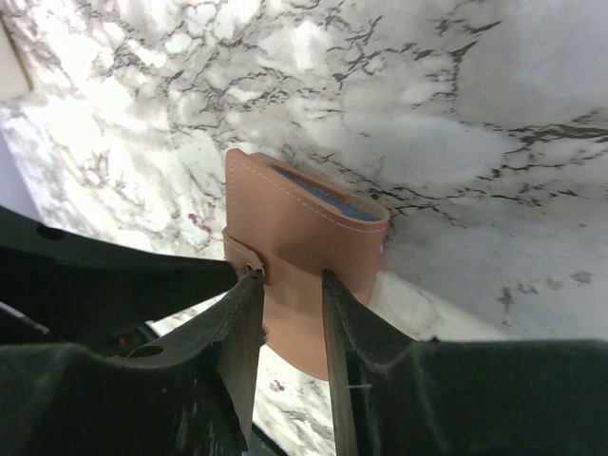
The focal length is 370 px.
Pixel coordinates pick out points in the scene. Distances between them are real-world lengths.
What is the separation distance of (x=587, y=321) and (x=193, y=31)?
0.626 feet

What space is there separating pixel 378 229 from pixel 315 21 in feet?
0.246

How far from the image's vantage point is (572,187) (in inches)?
3.82

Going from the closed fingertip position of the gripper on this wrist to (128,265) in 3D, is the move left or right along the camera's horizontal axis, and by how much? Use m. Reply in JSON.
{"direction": "left", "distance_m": 0.060}

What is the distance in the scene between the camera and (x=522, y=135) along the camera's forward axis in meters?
0.100

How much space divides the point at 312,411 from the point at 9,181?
2.203ft

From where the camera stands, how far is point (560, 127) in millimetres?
93

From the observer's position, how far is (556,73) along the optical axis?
8.9cm

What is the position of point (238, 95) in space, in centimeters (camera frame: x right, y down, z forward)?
(-3.1, -6.1, 16.8)

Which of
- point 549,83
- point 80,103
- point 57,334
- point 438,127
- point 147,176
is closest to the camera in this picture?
point 549,83

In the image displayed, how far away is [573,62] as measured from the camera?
0.086 m

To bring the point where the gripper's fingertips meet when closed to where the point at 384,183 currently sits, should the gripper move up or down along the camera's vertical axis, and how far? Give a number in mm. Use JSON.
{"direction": "up", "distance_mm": 37}

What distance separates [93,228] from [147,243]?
0.150 metres

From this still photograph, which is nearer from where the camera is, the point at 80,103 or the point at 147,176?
the point at 147,176

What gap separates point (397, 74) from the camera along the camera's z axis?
116 millimetres

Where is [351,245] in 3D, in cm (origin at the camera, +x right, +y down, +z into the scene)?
(1.6, 0.5, 13.6)

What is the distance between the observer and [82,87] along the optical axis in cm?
28.3

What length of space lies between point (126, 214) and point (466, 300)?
303 millimetres

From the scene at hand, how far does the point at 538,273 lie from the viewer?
11.2 centimetres

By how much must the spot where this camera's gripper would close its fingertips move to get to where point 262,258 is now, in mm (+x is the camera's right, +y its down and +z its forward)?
(-14, -7, 21)

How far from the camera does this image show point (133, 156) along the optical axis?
27.3cm

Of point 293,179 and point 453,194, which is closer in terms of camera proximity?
point 453,194

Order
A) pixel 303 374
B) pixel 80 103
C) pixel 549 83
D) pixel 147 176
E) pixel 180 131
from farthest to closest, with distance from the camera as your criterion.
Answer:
pixel 80 103
pixel 147 176
pixel 303 374
pixel 180 131
pixel 549 83

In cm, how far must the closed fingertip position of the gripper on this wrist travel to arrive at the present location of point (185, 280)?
4.7

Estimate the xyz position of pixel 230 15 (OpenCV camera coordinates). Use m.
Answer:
(-0.031, -0.088, 0.151)

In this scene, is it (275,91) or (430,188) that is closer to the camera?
(430,188)

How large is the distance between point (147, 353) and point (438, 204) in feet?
0.321
